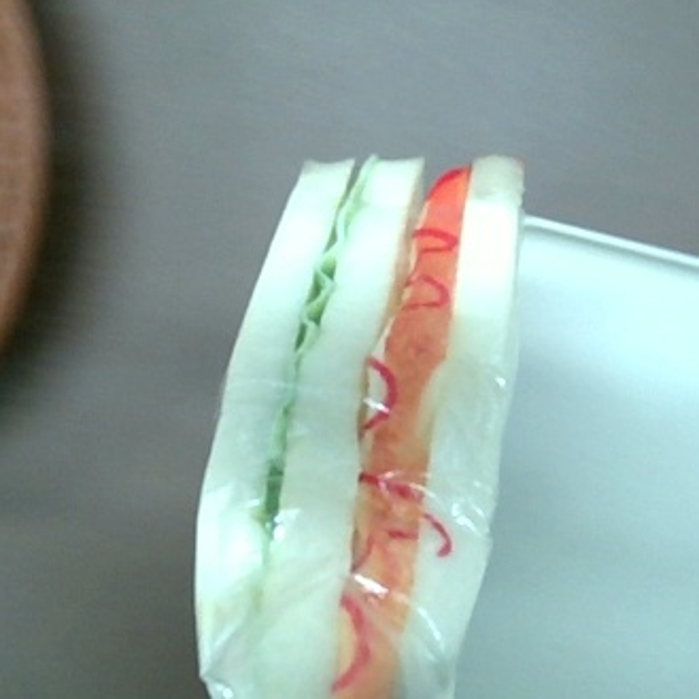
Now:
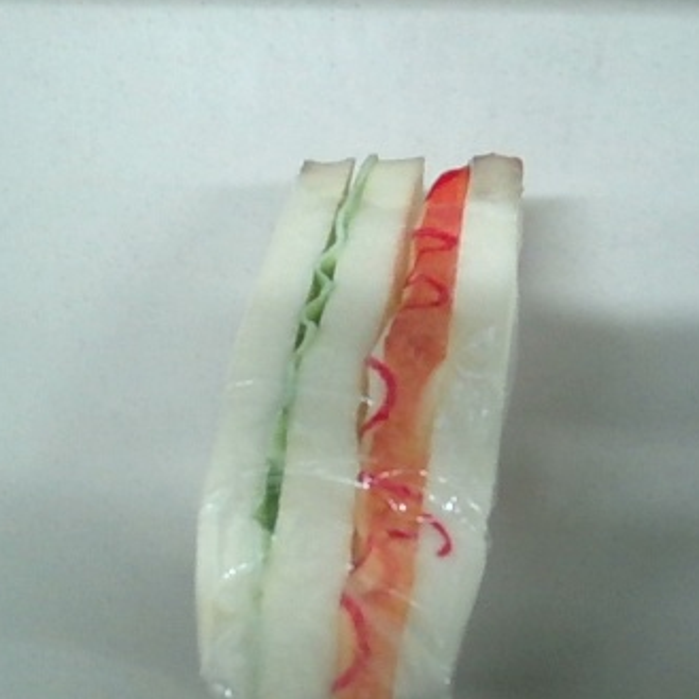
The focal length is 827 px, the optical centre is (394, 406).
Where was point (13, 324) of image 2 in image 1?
[565, 455]
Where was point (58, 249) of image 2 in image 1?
[614, 416]
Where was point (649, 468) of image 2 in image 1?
out of view
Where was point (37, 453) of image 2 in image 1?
[547, 540]
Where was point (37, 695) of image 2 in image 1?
out of view
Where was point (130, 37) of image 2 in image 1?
out of view
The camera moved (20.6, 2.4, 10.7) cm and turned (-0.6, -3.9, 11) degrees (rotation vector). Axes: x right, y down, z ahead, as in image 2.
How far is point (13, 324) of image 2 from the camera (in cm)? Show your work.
Same point in image 1: (565, 455)
Lens distortion: small
With the camera's turn undone = (565, 455) rotated by (0.6, 3.9, -11) degrees = (630, 408)
Disparity in x = 630 - 13 = 617 px
Pixels from centre = 630 - 394 = 236 px
Depth = (focal length * move right - pixels from centre * move ahead) / disparity = (827 * 20.6 - 236 * 10.7) / 617 = (17036.2 - 2525.2) / 617 = 14511 / 617 = 23.5 cm
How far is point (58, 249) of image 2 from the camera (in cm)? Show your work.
Same point in image 1: (614, 416)
Lens distortion: small
With the camera's turn undone = (614, 416) rotated by (0.6, 3.9, -11) degrees = (672, 359)
Disparity in x = 672 - 58 = 614 px
Pixels from centre = 672 - 394 = 278 px
Depth = (focal length * move right - pixels from centre * move ahead) / disparity = (827 * 20.6 - 278 * 10.7) / 614 = (17036.2 - 2974.6) / 614 = 14061.6 / 614 = 22.9 cm
